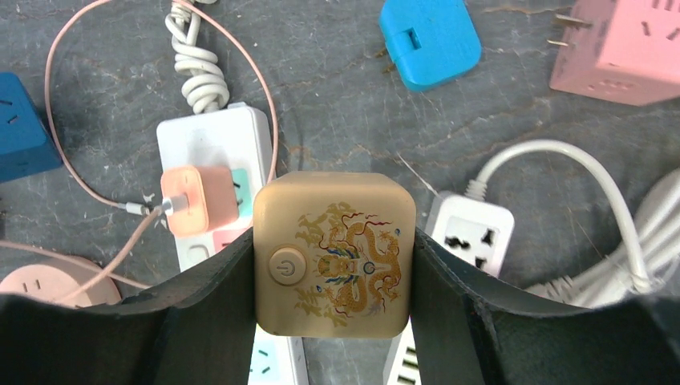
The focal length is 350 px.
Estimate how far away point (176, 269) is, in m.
0.292
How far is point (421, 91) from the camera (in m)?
0.246
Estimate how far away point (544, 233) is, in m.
0.250
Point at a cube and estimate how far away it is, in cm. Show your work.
Position in the image: (335, 253)
Edges: (255, 253), (412, 256)
Apparent size = sqrt((412 - 255)^2 + (256 - 253)^2) = 157 px
Actual size: about 5.4 cm
Depth = focal length * actual size / apparent size = 350 * 5.4 / 157 = 12.0 cm
